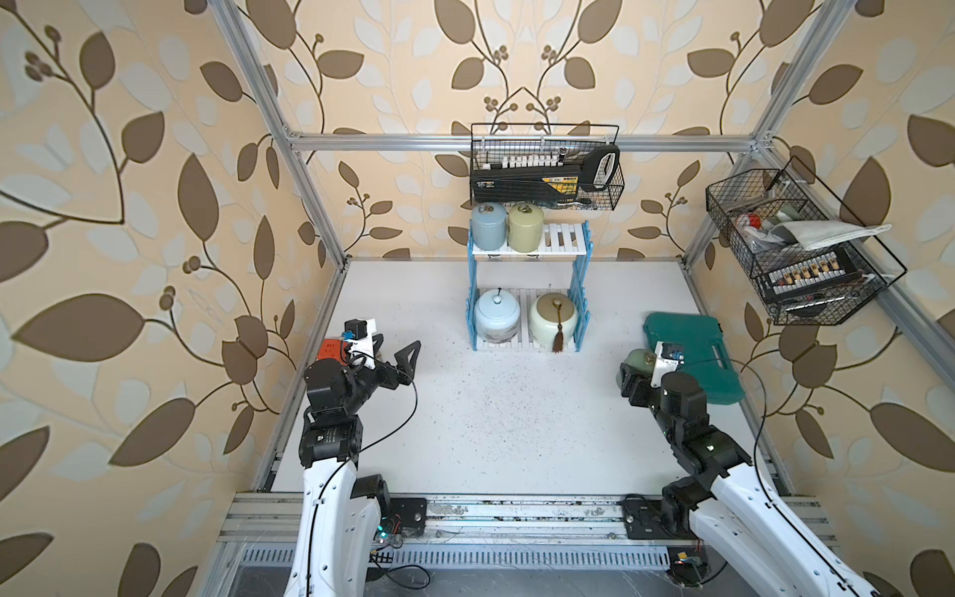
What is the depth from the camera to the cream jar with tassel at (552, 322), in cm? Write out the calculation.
Physical size ≈ 16.1 cm
Edge pixels: (552, 291), (552, 352)
Size in pixels = 352 - 291 = 61 px
Focal length ≈ 370 px
Depth = focal length · physical size / size in pixels = 370 · 16.1 / 61 = 97.7 cm
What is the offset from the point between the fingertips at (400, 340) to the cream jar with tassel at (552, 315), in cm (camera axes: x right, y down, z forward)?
34.6, -4.3, 17.3
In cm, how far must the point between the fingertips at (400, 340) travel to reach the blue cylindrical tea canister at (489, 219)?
32.4
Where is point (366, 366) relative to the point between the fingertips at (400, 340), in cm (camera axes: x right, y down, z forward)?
-3.8, 3.7, -9.7
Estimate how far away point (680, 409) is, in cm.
60.8
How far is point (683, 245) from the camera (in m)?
1.21
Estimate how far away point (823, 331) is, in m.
0.77
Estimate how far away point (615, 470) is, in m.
0.84
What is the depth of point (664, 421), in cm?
65.1
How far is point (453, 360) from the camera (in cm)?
100.0
